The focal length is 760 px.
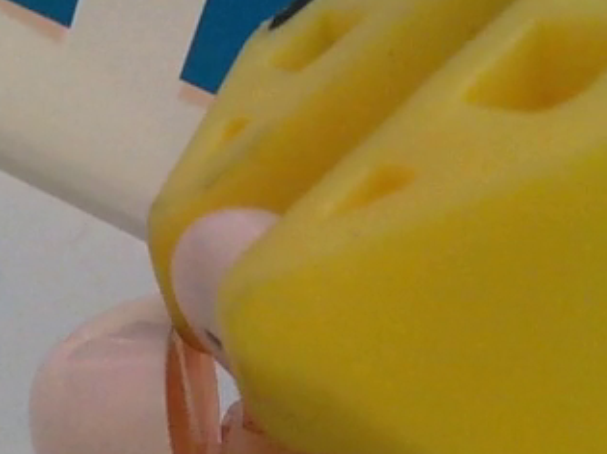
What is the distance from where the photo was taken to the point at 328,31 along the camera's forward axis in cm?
8.0

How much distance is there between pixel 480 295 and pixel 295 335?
1.3 cm

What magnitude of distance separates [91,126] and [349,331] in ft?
2.239

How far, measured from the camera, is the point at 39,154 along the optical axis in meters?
0.712

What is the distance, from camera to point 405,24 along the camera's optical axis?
0.071 meters

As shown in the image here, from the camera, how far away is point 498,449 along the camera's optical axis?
0.161 ft

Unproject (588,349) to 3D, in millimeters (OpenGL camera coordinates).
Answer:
(17, -7, -44)

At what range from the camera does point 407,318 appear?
4.7 centimetres

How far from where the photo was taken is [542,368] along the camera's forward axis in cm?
4.6

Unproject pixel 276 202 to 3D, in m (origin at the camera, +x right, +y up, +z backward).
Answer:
(-0.002, 0.002, -0.067)

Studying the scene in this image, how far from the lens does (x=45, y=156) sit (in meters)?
0.711

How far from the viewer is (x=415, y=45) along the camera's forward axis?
0.072 metres

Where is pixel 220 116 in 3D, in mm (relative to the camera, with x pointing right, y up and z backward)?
(-8, 11, -75)

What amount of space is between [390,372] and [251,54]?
1.79 inches

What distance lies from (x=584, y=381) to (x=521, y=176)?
13mm

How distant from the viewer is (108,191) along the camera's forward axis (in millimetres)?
702
